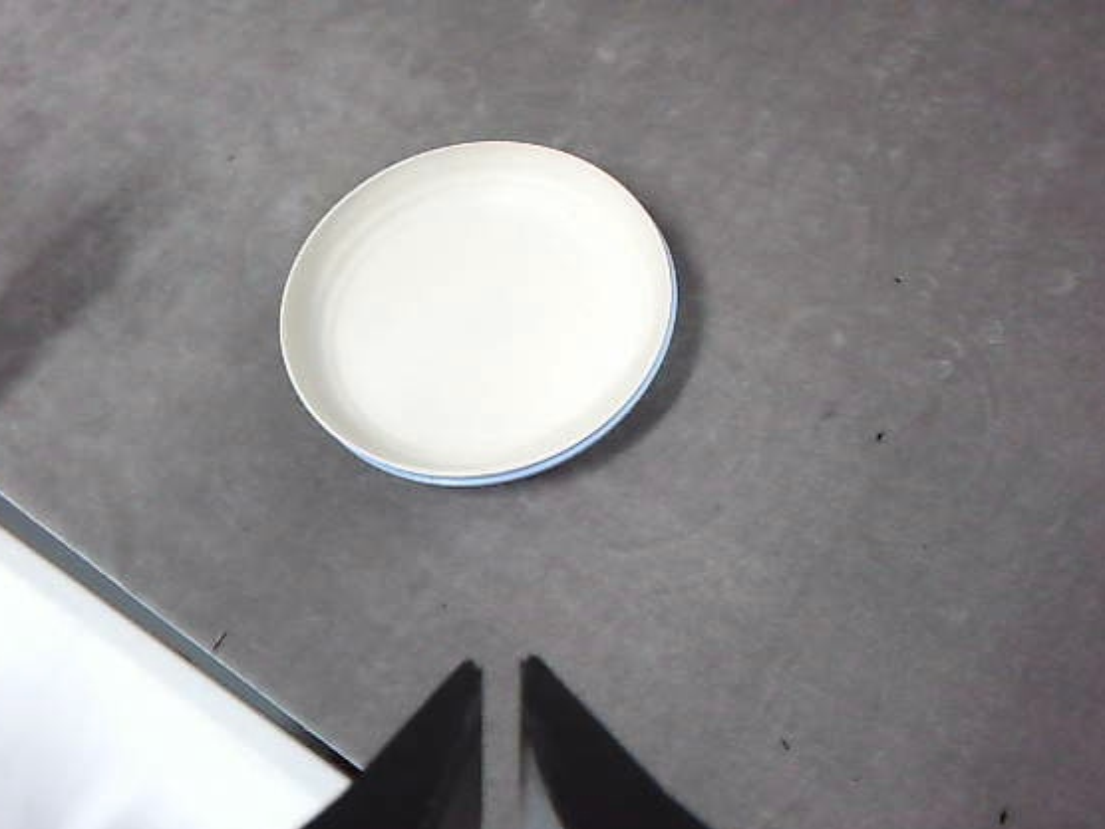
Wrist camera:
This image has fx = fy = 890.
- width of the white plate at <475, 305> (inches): 8.3
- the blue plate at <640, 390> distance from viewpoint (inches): 16.8
